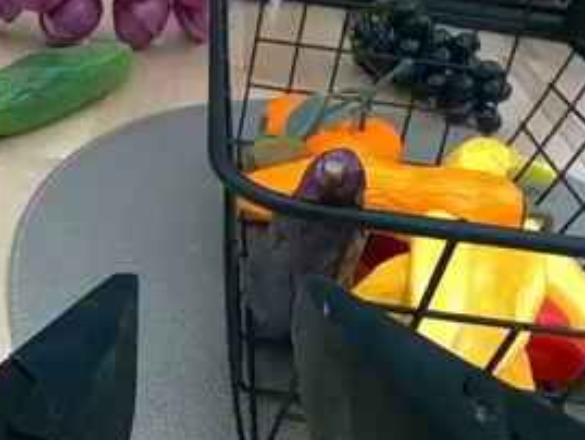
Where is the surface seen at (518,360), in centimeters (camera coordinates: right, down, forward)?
(8.0, 5.1, 27.9)

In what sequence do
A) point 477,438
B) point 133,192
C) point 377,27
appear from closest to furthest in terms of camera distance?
point 477,438
point 133,192
point 377,27

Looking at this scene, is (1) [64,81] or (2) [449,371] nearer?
(2) [449,371]

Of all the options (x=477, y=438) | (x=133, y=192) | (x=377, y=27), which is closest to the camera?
(x=477, y=438)

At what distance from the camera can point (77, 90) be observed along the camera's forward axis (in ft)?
1.406

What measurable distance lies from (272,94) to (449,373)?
1.499 ft

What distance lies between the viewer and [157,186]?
400 millimetres

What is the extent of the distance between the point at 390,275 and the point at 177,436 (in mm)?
106

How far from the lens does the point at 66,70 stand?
0.420m

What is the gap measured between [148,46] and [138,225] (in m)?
0.232

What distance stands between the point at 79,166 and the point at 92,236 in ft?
0.224

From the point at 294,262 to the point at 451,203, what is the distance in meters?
0.091

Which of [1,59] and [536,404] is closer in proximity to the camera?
[536,404]

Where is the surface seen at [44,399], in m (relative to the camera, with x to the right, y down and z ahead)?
(-0.023, 0.017, 0.063)

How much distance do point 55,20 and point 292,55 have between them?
0.634 ft

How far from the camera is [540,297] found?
29.9 cm

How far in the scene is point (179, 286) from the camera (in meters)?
0.336

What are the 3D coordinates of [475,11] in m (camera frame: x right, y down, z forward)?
(0.179, -0.210, 0.745)

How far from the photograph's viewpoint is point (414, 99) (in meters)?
0.512

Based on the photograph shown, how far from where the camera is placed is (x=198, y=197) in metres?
0.399

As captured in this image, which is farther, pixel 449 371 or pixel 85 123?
pixel 85 123

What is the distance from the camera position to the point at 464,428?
0.217ft

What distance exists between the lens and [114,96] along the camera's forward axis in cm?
47.8
